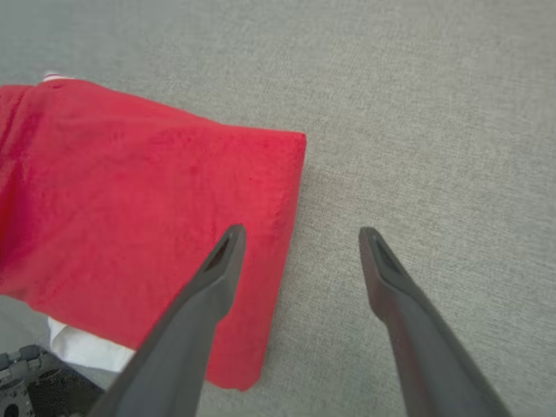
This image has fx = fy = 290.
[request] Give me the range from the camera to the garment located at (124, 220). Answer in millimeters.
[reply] 163 millimeters
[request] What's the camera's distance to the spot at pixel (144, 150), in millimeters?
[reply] 163 millimeters
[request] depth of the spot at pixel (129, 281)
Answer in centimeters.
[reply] 15.5 centimeters
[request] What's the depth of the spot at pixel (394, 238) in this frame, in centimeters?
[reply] 16.1 centimeters
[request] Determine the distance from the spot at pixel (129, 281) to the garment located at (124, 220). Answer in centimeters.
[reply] 3.4 centimeters
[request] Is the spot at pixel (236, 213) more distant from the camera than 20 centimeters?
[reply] no
